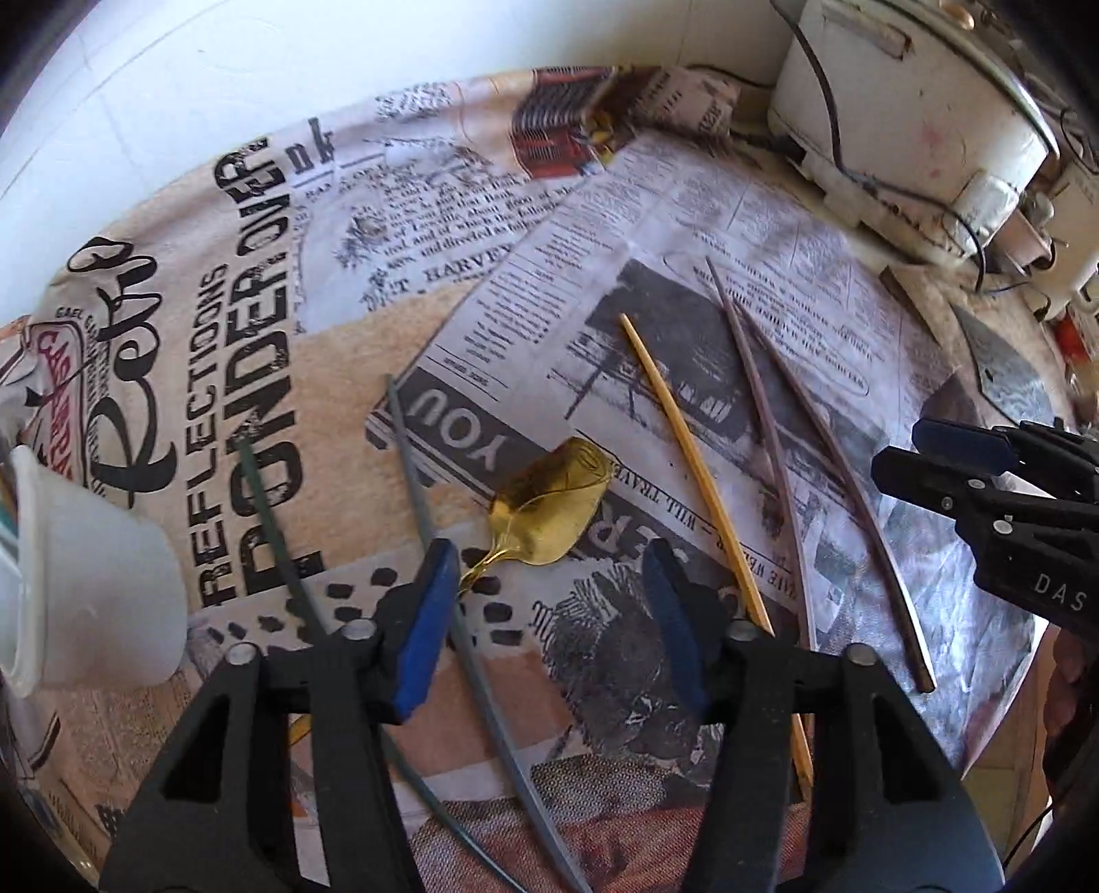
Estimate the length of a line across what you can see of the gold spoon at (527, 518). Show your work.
Real span ≈ 3.1 cm
Edges: (497, 492), (566, 552)
Span in the image = √((566 - 497)² + (552 - 492)²) = 91 px
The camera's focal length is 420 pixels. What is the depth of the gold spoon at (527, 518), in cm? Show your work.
Depth = focal length · real span / span in the image = 420 · 3.1 / 91 = 14.3 cm
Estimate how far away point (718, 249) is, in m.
0.209
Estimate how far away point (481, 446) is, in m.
0.158
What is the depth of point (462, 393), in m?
0.165
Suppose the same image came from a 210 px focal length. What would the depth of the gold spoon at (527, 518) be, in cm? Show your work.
Depth = focal length · real span / span in the image = 210 · 3.1 / 91 = 7.2 cm
